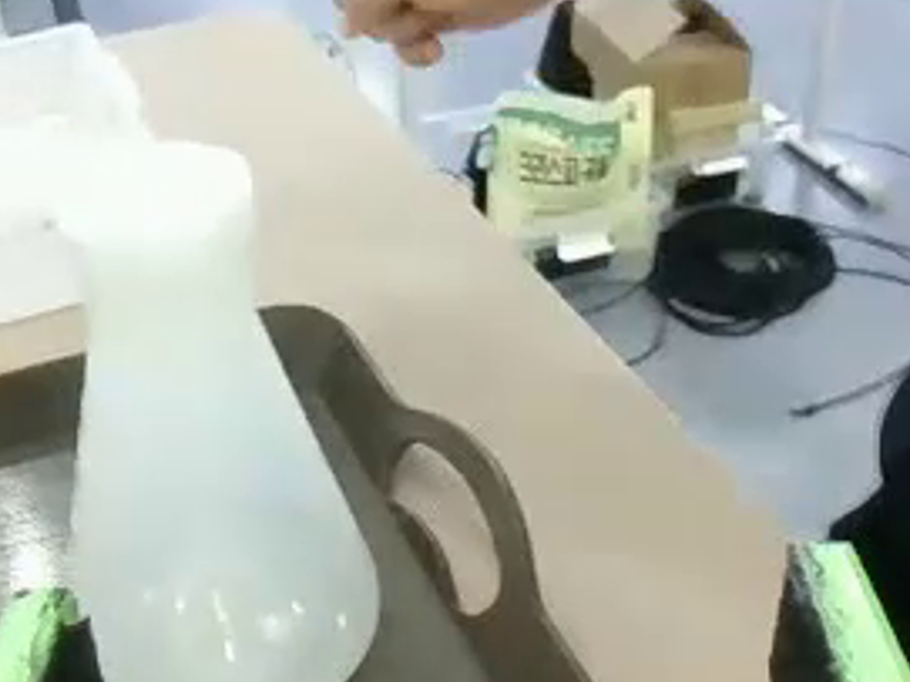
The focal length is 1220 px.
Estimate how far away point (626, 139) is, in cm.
199.9
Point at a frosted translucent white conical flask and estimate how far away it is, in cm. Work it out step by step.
Location: (223, 562)
Edges: (78, 476), (302, 405)
Size in pixels = √((302 − 78)² + (476 − 405)²) = 235 px
Real size ≈ 6.7 cm
Depth = focal length × real size ÷ size in pixels = 1220 × 6.7 ÷ 235 = 34.8 cm
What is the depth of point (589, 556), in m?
0.432
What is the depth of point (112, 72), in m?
0.638
